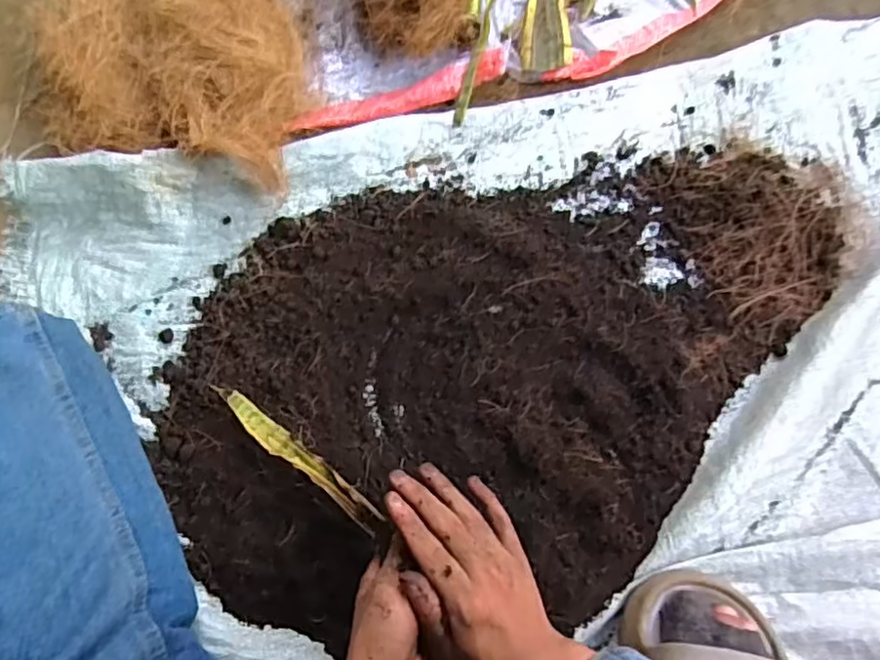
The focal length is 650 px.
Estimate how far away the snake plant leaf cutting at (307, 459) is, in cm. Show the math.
Endpoints: (212, 387), (383, 525)
Actual span ≈ 15.7 cm
Span in the image = sqrt((383 - 212)^2 + (525 - 387)^2) = 220 px
Distance from the camera = focal length * actual span / span in the image = 650 * 15.7 / 220 = 46.4 cm
